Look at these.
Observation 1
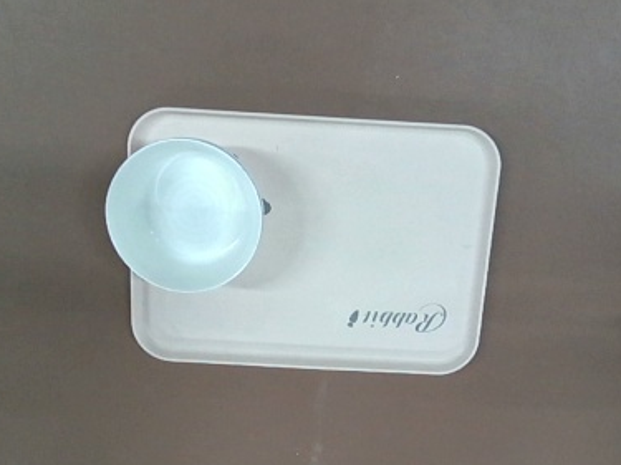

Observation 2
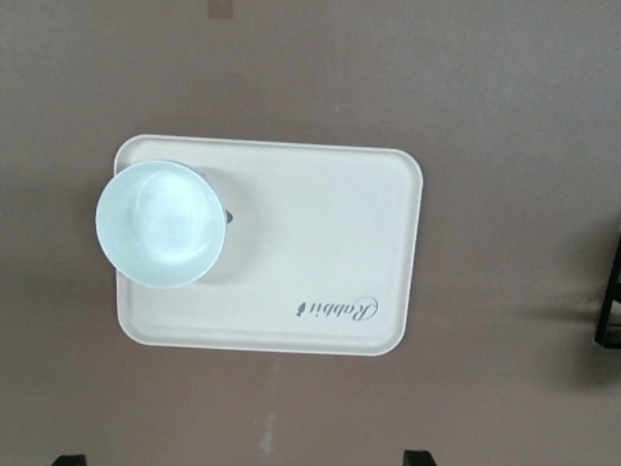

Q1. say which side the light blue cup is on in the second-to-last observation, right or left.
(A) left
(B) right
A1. A

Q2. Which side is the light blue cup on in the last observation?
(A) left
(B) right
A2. A

